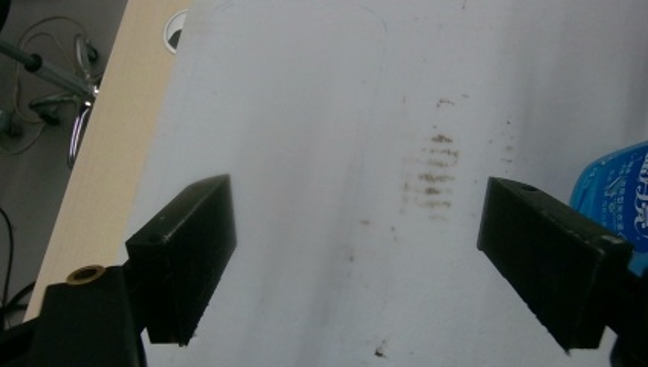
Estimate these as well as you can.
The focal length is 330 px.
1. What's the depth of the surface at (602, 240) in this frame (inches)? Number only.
2.6
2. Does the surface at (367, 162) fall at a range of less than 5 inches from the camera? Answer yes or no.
No
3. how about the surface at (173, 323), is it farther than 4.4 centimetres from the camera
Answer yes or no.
Yes
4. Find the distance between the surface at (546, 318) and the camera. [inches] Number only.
3.0
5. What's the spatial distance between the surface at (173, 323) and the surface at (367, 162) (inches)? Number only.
9.0
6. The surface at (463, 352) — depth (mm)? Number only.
250
